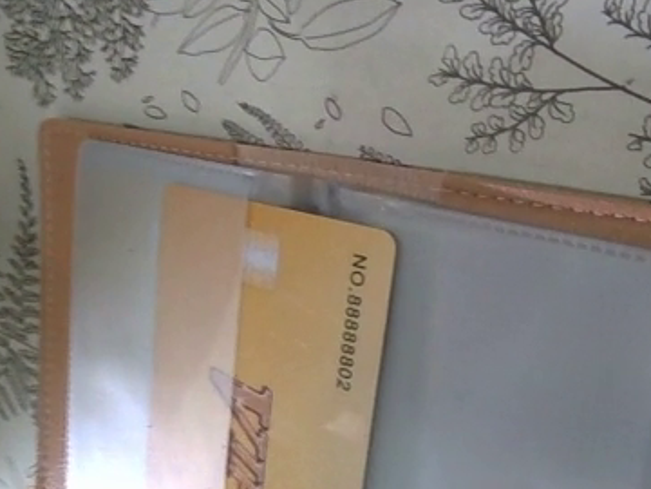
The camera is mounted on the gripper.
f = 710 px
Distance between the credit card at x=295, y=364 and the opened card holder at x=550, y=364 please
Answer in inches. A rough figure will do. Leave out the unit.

2

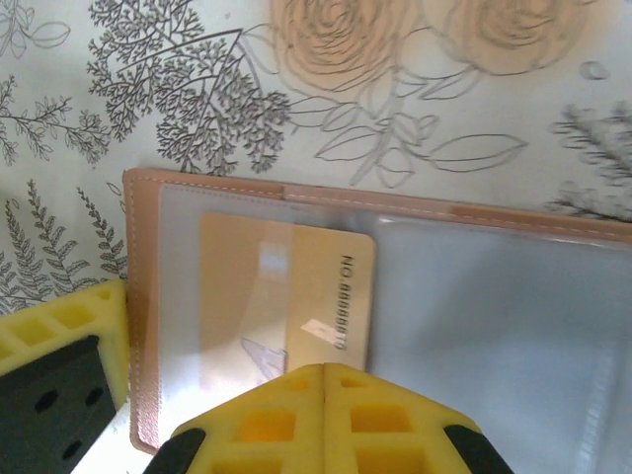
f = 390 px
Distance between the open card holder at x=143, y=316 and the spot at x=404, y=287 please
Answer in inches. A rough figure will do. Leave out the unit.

4

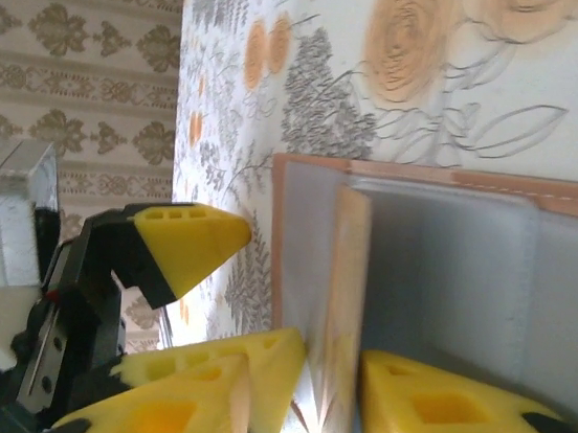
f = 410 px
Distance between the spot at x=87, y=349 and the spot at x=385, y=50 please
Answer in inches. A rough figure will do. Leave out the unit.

6

